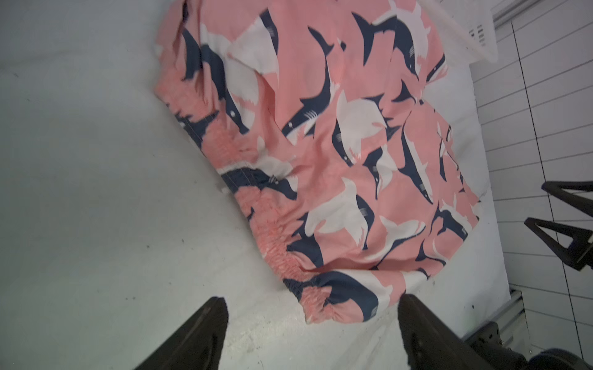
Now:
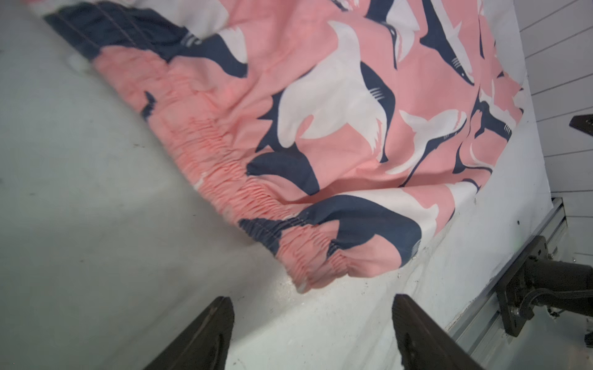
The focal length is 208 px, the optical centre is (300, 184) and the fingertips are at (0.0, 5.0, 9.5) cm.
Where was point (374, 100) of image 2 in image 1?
[361, 216]
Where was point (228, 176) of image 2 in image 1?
[278, 251]
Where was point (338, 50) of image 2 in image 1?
[344, 191]
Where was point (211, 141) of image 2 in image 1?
[273, 231]
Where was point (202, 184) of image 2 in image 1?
[266, 255]
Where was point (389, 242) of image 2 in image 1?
[357, 304]
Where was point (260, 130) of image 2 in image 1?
[296, 225]
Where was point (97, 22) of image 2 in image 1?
[239, 176]
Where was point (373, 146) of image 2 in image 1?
[357, 242]
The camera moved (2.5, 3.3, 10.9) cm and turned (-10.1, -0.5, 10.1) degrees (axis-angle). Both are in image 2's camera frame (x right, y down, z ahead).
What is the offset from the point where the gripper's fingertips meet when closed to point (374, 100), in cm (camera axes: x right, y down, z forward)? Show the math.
In image 1: (361, 216)
Lens distortion: small, but non-square pixels can throw off triangulation
Estimated depth: about 15.9 cm
Right of the camera: about 5.7 cm
Down from the camera: about -6.0 cm
Offset = (right, down, depth) - fingertips = (5.7, -6.0, 15.9) - (0.0, 5.0, 9.5) = (5.7, -11.0, 6.4) cm
If I closed now, would that point be between the fingertips? no
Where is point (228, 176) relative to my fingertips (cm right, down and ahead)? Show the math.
In image 1: (278, 251)
Lens distortion: small
With the camera's turn undone = (278, 251) rotated by (10.1, 0.5, -10.1) degrees = (289, 215)
Disparity in x = 289 - 228 = 61 px
Pixels from centre = 289 - 300 = -11 px
Depth = (focal length * move right - pixels from centre * move ahead) / disparity = (208 * 2.5 - (-11) * 10.9) / 61 = (520 - (-119.9)) / 61 = 639.9 / 61 = 10.5 cm
Right of the camera = (x - centre x) * depth / focal length = (228 - 300) * 10.5 / 208 = -3.6 cm
Down from the camera = (y - centre y) * depth / focal length = (176 - 184) * 10.5 / 208 = -0.4 cm
Offset = (right, down, depth) - fingertips = (-3.6, -0.4, 10.5) - (0.0, 5.0, 9.5) = (-3.6, -5.4, 1.0) cm
If I closed now, would that point be between the fingertips? no
